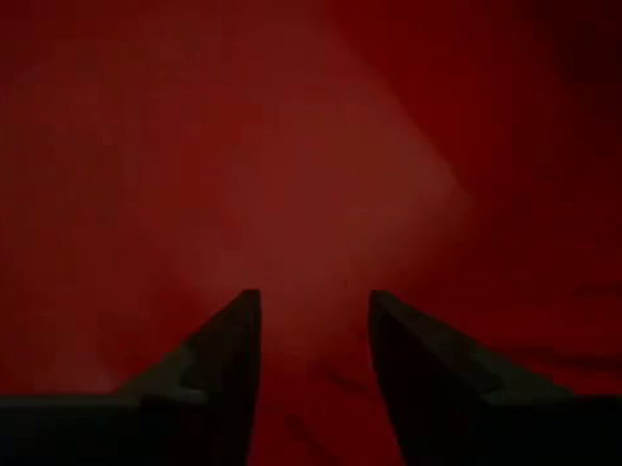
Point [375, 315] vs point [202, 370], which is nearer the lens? point [202, 370]
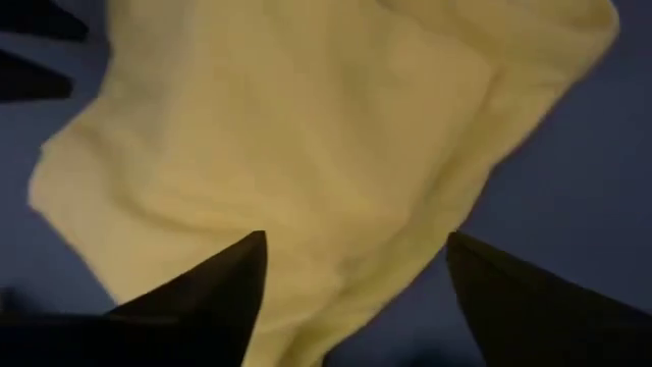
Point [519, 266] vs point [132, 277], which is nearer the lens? point [519, 266]
